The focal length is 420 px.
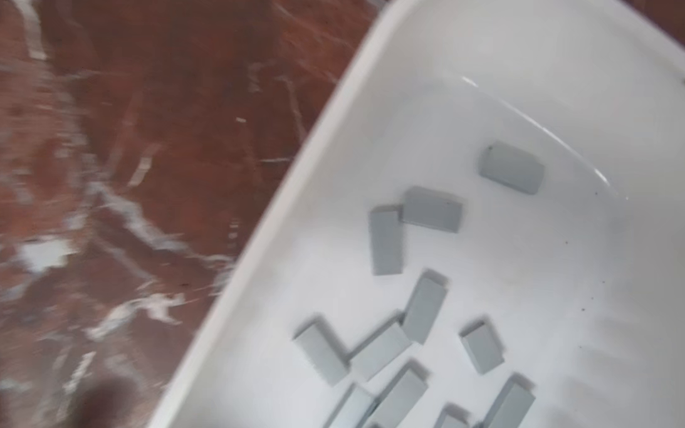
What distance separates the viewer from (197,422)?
178 millimetres

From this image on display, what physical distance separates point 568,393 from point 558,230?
6.8 centimetres

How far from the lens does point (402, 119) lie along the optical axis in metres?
0.194

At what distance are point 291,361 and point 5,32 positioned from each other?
0.591 ft

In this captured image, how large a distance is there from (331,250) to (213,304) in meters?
0.058

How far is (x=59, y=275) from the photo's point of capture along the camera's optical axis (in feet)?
0.600

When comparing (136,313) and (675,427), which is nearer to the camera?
(675,427)

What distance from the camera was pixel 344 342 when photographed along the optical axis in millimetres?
190

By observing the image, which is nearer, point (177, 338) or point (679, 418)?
point (679, 418)

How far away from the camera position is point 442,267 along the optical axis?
195mm

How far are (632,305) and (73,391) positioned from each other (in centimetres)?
24.4

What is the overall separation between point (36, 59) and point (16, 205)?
0.059 meters

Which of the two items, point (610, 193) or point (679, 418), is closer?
point (679, 418)

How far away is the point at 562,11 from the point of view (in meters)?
0.140

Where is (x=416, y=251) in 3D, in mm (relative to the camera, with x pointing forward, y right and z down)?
(194, 33, 17)

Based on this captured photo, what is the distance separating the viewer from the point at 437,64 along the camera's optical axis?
7.42 inches

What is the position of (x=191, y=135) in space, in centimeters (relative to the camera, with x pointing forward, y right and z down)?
(18.9, -6.7, -3.2)

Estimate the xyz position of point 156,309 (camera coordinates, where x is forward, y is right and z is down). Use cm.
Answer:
(18.7, -8.3, 4.0)

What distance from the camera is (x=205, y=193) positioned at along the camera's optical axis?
0.189 meters

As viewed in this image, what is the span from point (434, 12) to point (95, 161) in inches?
5.90

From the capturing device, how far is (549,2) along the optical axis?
5.46 inches
